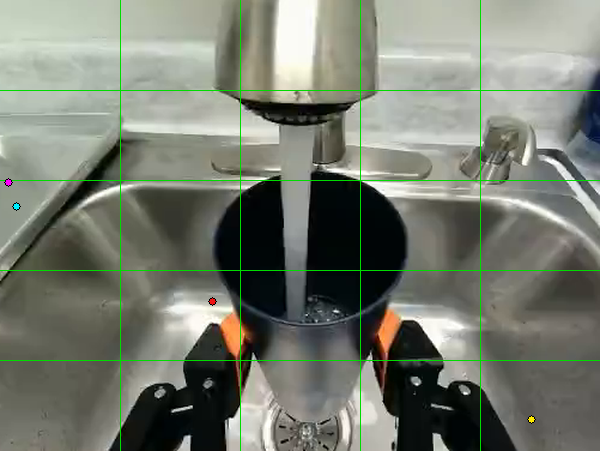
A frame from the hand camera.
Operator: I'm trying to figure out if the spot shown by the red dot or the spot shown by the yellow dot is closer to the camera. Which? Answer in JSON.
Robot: {"value": "spot shown by the yellow dot"}
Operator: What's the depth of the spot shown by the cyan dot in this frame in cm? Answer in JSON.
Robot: {"value_cm": 30.8}
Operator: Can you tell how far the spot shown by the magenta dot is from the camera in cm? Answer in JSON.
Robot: {"value_cm": 34.3}
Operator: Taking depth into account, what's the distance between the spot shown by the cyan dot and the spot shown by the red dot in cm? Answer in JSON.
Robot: {"value_cm": 24.7}
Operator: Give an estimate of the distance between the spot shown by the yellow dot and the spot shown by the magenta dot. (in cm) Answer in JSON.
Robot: {"value_cm": 65.2}
